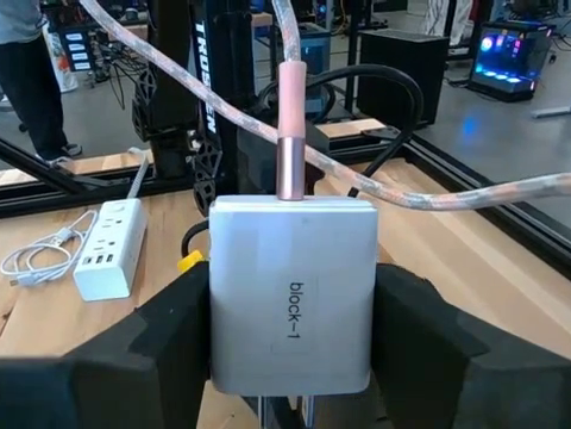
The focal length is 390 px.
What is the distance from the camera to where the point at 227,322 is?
3.37 inches

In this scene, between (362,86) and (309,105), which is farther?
(362,86)

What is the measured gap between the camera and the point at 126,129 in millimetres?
2696

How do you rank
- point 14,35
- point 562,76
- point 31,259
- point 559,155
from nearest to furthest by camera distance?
point 31,259
point 14,35
point 559,155
point 562,76

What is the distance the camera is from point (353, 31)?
2436 mm

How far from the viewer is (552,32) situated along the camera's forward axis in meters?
2.87

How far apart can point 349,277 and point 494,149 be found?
101.39 inches

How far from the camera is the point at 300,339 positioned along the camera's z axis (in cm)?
8.8

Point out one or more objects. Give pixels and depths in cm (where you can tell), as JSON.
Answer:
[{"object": "white charger block", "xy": [288, 297], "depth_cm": 8.6}, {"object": "pink-ended braided cable", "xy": [290, 131]}, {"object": "person", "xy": [8, 60], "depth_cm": 171.8}]

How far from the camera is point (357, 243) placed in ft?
0.28

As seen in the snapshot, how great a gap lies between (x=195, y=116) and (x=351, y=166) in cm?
25.2

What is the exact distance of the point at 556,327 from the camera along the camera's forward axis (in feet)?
1.11

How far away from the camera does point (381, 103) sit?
257.5cm

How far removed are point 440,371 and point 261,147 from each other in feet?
0.68

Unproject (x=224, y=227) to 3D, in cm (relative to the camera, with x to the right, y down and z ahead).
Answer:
(-1.3, 0.3, 8.3)

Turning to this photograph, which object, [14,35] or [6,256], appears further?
[14,35]

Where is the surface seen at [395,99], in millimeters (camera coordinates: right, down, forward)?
(684, -721, 2476)

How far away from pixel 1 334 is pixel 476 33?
12.738 feet
